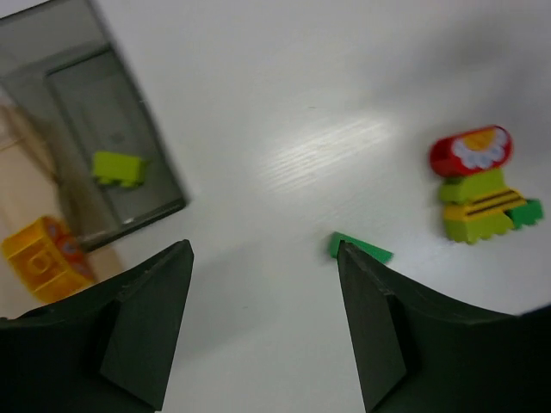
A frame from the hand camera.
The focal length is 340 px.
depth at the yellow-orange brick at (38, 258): 0.24 metres
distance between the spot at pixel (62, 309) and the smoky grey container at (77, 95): 0.27 metres
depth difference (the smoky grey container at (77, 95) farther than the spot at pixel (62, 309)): 0.21 metres
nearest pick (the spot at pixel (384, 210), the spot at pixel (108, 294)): the spot at pixel (108, 294)
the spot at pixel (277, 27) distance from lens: 0.30 metres
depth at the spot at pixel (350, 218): 0.32 metres
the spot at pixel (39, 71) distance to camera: 0.28 metres
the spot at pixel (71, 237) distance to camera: 0.27 metres
